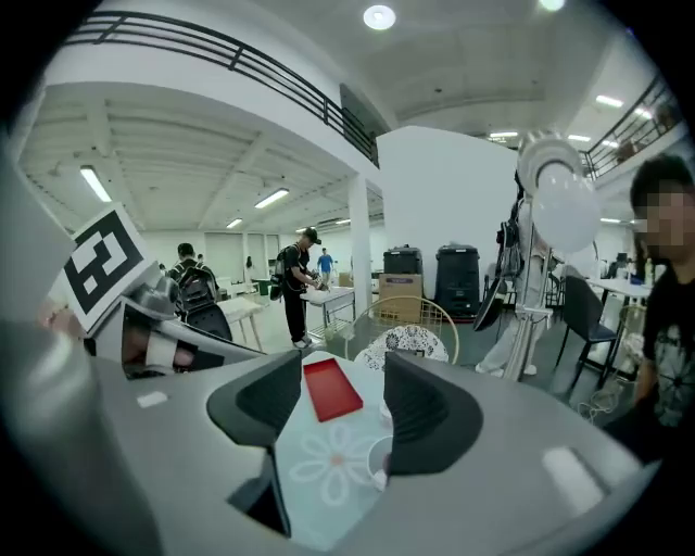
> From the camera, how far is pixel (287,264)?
207.6 centimeters
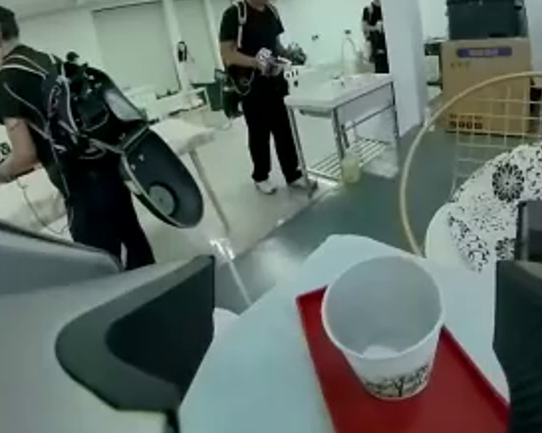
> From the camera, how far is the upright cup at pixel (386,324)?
22.5 centimeters
